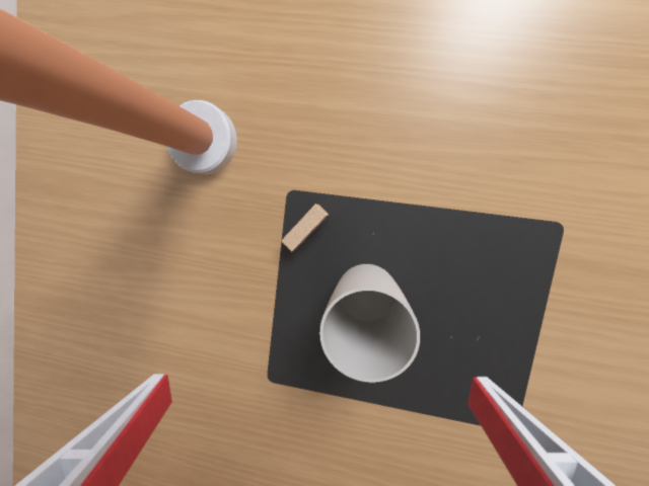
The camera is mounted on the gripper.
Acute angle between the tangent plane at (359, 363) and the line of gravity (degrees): 1
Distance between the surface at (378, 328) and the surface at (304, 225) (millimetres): 155
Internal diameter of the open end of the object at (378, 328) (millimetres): 80
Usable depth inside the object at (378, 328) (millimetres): 124
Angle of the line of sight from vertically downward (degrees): 10
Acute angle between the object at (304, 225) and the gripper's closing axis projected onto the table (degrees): 47
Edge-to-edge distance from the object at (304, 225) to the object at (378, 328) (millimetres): 67
